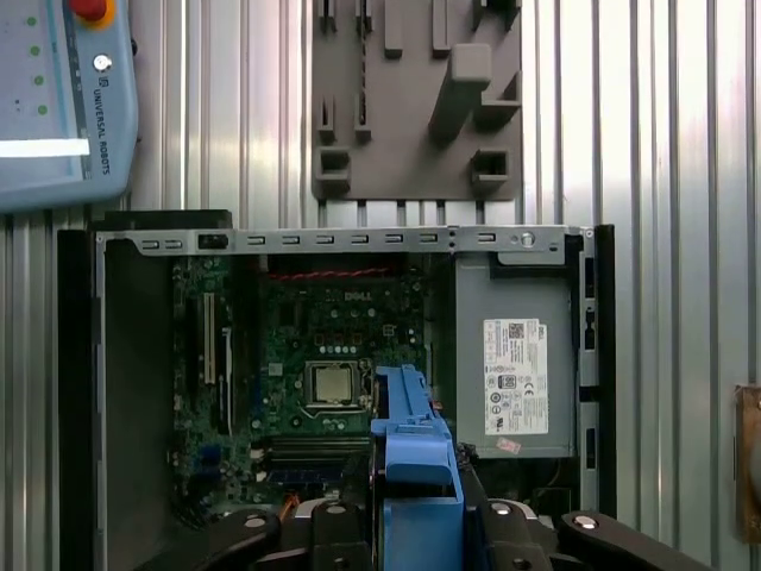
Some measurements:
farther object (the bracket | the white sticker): the white sticker
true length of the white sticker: 3.0 in
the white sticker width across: 1.6 in
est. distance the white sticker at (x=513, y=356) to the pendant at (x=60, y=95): 18.4 in
